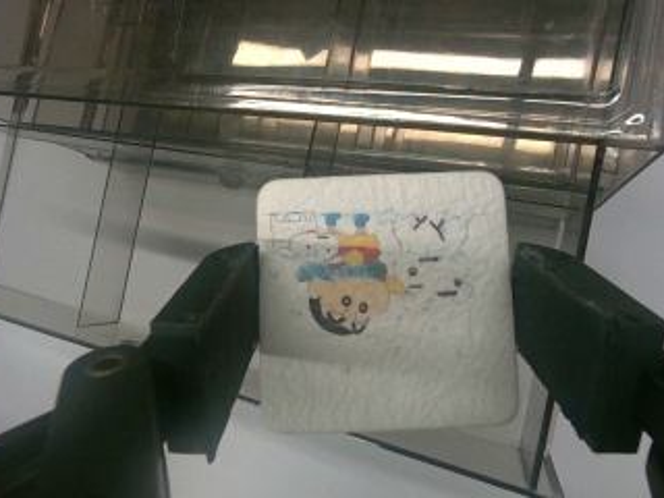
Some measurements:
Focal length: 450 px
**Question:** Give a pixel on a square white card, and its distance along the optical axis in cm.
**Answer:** (384, 301), 8.5 cm

